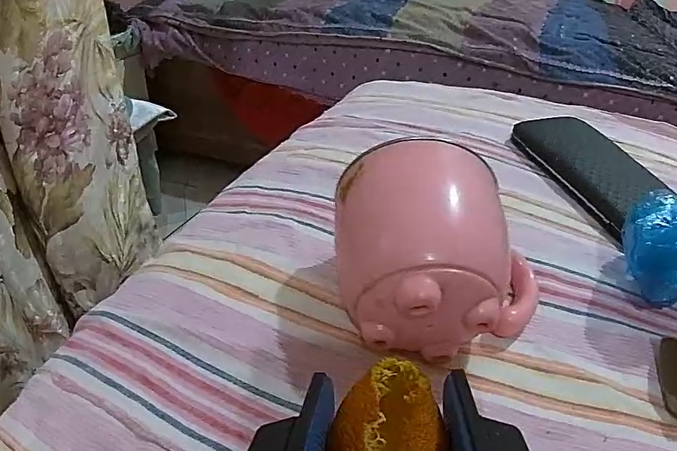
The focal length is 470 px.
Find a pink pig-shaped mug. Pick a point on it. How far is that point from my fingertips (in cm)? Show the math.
Where the fingertips would meet: at (385, 393), depth ≈ 13.1 cm
Pink pig-shaped mug: at (430, 273), depth ≈ 16.2 cm
Forward = object depth - fingertip depth = 16.2 - 13.1 = 3.1 cm
Right of the fingertips ≈ 1.5 cm
Down from the fingertips ≈ -3.4 cm
Total distance = sqrt(forward^2 + right^2 + down^2) = sqrt(3.1^2 + 1.5^2 + (-3.4)^2) = 4.8 cm
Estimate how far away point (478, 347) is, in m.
0.204
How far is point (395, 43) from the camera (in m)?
0.845
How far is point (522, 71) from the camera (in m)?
0.786
